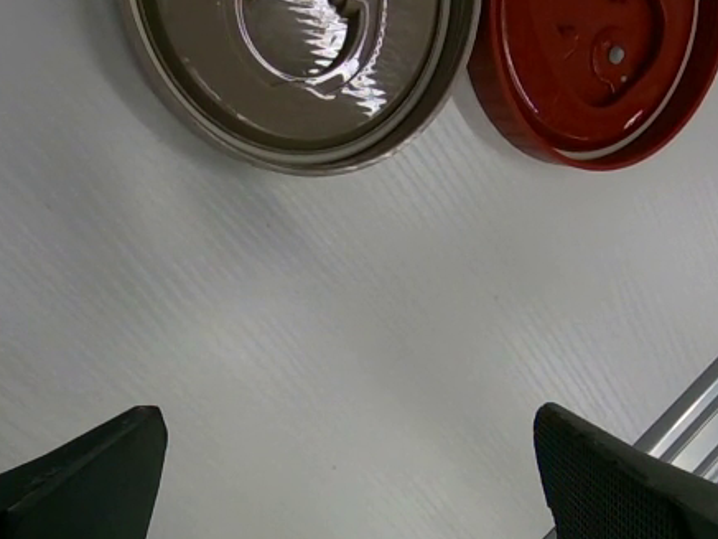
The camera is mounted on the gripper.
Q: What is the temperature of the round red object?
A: I can't tell its temperature from a photo.
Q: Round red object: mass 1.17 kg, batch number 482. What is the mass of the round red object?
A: Its mass is given as 1.17 kg.
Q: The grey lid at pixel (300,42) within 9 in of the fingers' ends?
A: yep
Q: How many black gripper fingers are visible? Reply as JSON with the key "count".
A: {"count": 2}
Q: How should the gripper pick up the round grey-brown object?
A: Grip gently by its outer rim
